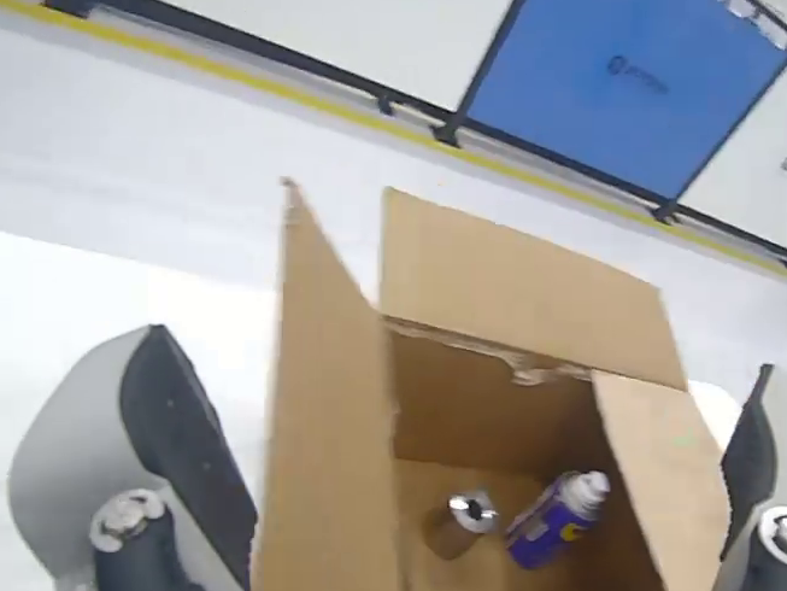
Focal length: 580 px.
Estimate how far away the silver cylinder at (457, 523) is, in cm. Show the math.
Actual span ≈ 6.4 cm
Edges: (428, 546), (490, 499)
Span in pixels = √((490 - 428)² + (546 - 499)²) = 78 px
Depth = focal length · actual span / span in pixels = 580 · 6.4 / 78 = 47.6 cm
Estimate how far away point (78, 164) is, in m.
1.425
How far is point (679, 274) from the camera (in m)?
3.023
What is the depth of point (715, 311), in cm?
293.4
